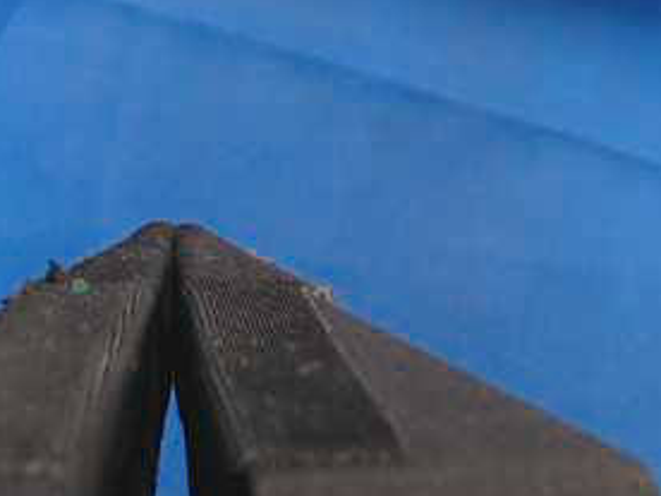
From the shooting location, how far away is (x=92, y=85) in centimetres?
28.6

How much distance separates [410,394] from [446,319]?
0.563 ft

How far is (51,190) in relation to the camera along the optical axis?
0.270 meters

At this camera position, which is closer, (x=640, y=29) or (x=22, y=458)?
(x=22, y=458)

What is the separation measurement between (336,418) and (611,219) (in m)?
0.200

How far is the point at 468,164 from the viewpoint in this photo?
0.933 feet

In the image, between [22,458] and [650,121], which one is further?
[650,121]

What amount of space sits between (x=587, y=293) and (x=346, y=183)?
0.152 ft

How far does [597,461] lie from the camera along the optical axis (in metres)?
0.079

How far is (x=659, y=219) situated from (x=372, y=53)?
2.46 inches

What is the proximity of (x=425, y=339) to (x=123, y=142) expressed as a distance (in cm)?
6.6

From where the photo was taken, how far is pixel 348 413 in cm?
8.8

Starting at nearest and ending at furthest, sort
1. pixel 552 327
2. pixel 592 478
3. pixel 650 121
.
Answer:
pixel 592 478 < pixel 552 327 < pixel 650 121

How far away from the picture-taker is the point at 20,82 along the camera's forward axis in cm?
28.4

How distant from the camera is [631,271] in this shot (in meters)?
0.274

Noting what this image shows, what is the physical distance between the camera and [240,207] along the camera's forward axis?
272 millimetres

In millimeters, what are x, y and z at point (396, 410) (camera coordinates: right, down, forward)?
(4, 9, 88)

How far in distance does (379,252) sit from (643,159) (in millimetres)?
56

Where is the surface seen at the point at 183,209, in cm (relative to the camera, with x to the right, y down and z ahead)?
(-2.6, -0.7, 27.0)

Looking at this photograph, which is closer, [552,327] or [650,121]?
[552,327]

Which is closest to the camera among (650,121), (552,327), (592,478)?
(592,478)

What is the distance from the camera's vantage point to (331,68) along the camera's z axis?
0.295 m

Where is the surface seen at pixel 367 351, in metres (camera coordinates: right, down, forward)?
(0.002, 0.007, 0.103)
